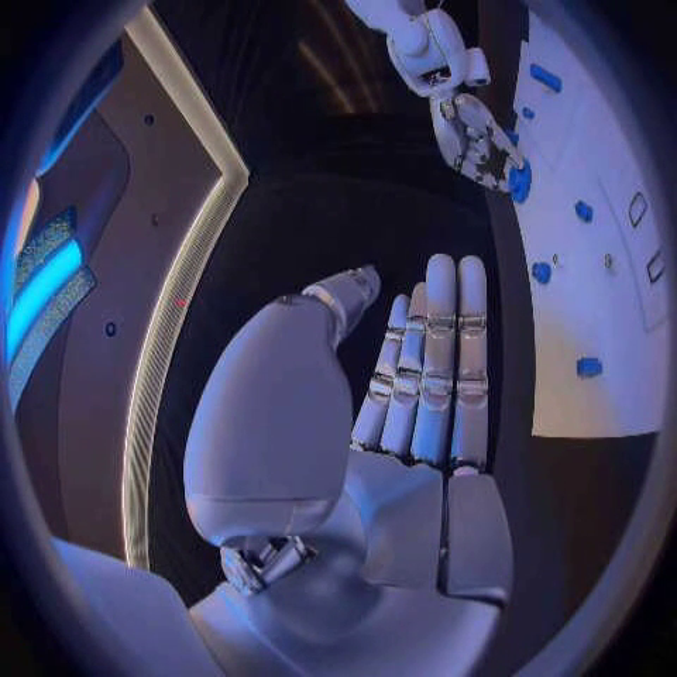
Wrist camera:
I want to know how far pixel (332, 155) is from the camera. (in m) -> 1.113
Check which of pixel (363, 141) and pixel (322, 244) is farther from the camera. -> pixel (363, 141)
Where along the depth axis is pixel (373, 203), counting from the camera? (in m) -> 0.845
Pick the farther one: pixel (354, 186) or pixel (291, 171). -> pixel (291, 171)
